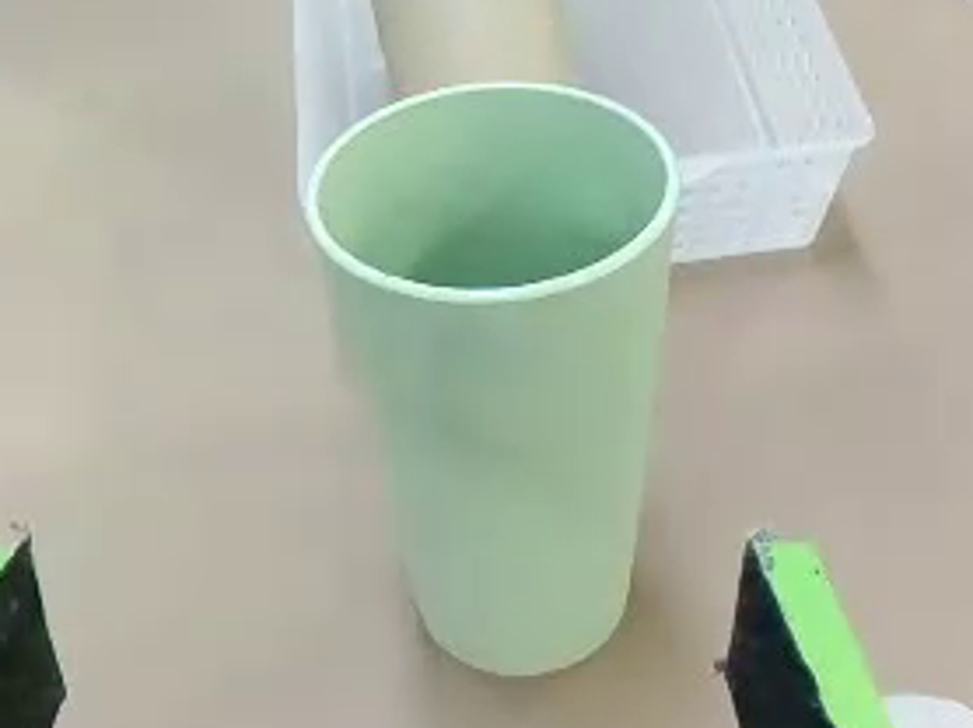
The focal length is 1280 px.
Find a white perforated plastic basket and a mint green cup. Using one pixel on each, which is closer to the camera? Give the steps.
White perforated plastic basket: pixel (701, 26), depth ~ 62.7 cm
Mint green cup: pixel (491, 218), depth ~ 33.8 cm
Compare the depths: 33.8 < 62.7
Answer: mint green cup
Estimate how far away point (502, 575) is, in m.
0.325
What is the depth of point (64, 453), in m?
0.458
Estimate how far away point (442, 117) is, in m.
0.321
